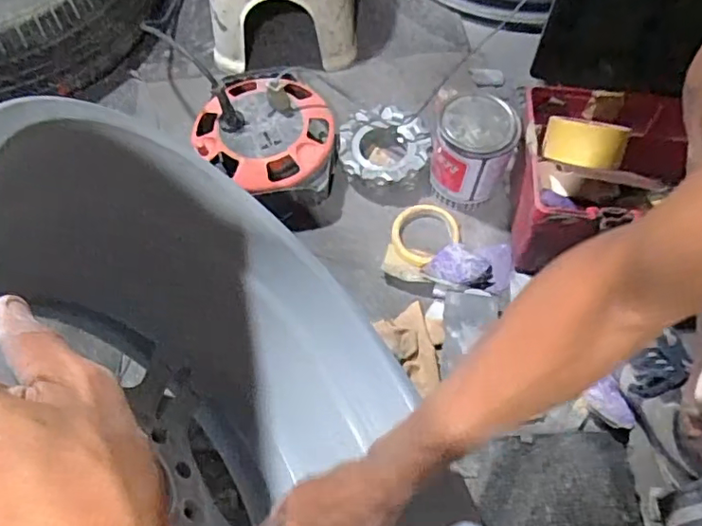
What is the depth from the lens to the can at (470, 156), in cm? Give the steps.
Opposite edges: (475, 91), (475, 207)
True span parallel to the image plane ≈ 15.5 cm
Span in pixels = 207 − 91 = 116 px
Focal length ≈ 560 px
Distance = focal length × true span ÷ span in pixels = 560 × 15.5 ÷ 116 = 74.8 cm
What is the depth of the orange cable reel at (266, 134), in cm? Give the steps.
Opposite edges: (190, 135), (336, 135)
True span parallel to the image plane ≈ 21.7 cm
Span in pixels = 336 − 190 = 146 px
Distance = focal length × true span ÷ span in pixels = 560 × 21.7 ÷ 146 = 83.2 cm
